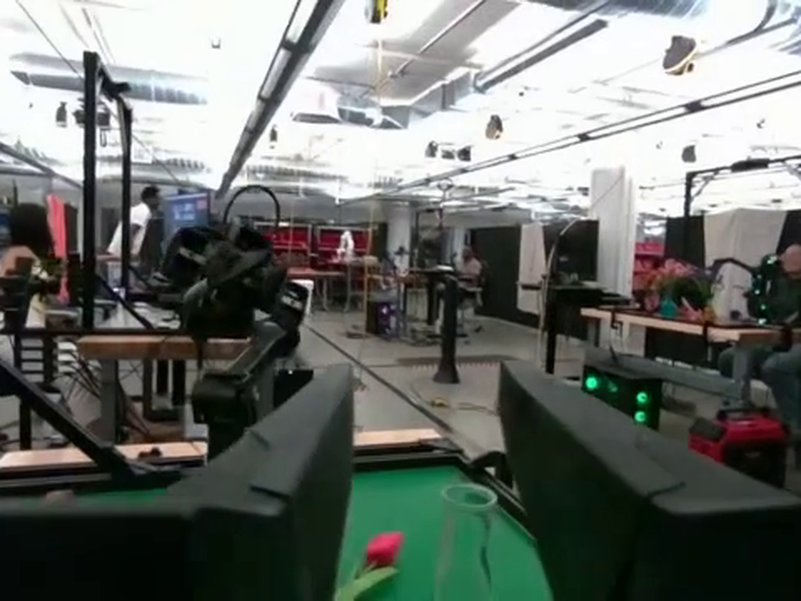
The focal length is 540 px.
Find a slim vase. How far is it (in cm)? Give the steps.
Pixel: (461, 573)
Opposite edges: (439, 542), (487, 543)
Size in pixels = sqrt((487 - 439)^2 + (543 - 542)^2) = 48 px
True size: about 4.0 cm
Depth = focal length * true size / size in pixels = 540 * 4.0 / 48 = 45.0 cm
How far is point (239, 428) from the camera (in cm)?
78.0
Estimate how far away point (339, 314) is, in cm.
602.8
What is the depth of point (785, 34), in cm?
332.9
